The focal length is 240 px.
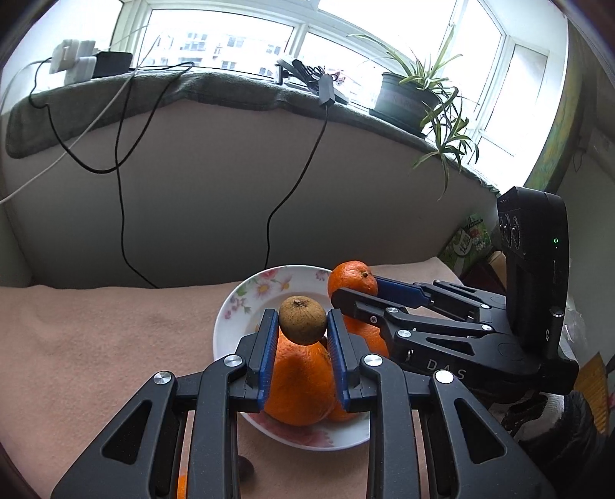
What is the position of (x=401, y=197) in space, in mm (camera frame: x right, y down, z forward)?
(218, -128, 479)

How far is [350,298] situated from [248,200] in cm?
24.1

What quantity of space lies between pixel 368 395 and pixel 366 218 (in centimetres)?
44.3

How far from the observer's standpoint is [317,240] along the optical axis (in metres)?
0.462

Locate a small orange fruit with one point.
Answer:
(181,486)

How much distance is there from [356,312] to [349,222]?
13.24 inches

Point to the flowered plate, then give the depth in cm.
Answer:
(246, 303), 20.2 cm

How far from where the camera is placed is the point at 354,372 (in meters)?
0.074

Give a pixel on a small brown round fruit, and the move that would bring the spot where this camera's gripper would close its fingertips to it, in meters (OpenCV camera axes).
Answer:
(303, 319), offset (0.000, -0.004, -0.021)

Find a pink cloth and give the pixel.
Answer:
(96, 338)

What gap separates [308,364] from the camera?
127 millimetres

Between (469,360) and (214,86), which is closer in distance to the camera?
(469,360)

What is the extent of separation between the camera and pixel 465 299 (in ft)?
0.480

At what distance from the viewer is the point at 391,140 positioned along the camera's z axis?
366 mm

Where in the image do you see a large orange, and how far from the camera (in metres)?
(300, 384), 0.119 metres

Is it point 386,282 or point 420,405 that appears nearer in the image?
point 420,405

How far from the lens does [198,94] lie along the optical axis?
0.206 m

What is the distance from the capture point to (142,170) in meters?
0.237

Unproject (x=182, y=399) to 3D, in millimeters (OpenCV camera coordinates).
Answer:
(-40, 48, 61)

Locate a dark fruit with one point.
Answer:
(246, 470)

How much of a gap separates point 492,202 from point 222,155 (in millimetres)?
947

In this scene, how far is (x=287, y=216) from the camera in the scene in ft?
1.282

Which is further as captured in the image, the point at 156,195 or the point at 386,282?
the point at 156,195
